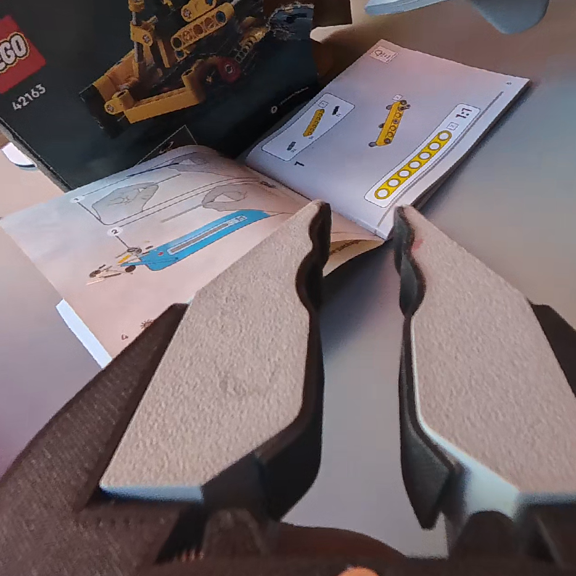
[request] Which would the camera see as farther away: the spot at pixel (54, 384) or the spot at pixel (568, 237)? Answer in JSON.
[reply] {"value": "spot at pixel (54, 384)"}
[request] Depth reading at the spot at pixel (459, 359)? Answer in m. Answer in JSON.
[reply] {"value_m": 0.080}
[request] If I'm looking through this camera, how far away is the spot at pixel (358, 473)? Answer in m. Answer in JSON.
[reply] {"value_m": 0.172}
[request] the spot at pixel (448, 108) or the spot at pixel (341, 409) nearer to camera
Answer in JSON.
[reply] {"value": "spot at pixel (341, 409)"}
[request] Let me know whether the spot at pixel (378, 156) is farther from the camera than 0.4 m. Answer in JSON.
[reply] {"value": false}
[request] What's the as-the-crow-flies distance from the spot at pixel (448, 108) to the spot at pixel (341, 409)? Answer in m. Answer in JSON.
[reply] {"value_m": 0.163}
